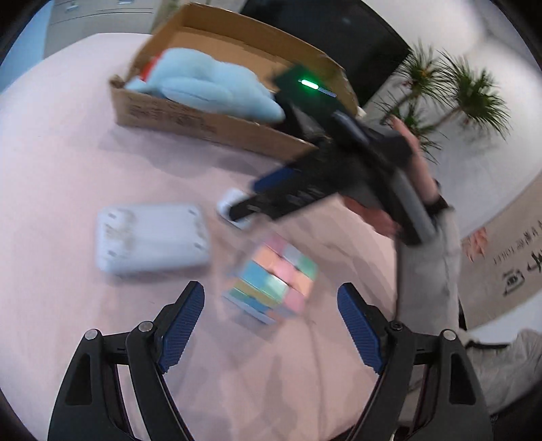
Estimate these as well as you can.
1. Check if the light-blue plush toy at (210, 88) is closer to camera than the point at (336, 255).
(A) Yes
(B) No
(A)
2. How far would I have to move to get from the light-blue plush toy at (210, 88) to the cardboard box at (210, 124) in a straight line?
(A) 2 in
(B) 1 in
(A)
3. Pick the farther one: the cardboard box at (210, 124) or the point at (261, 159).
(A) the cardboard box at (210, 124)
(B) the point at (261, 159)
(B)
